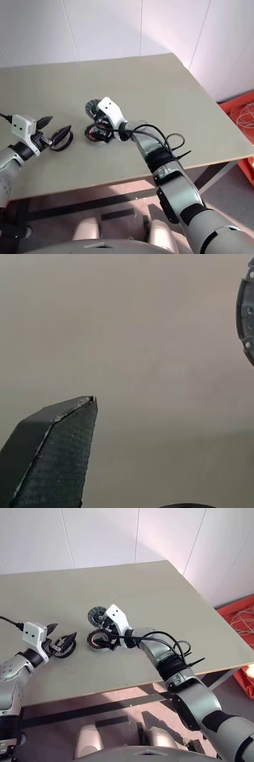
Input: What's the depth of the surface at <145, 341> in this frame?
Output: Approximately 12.5 inches.
Input: Camera distance of the surface at <249, 318>?
Output: Approximately 6.8 inches.
Input: Nearer to camera: the surface at <79, 428>, or the surface at <192, 498>?
Output: The surface at <79, 428>.
Input: Is the surface at <221, 492> nearer to the camera than the surface at <2, 452>, or the other way round?
Output: The surface at <2, 452>.
Input: What's the straight distance from the surface at <221, 492> over to the surface at <2, 452>?
Output: Approximately 5.5 inches.
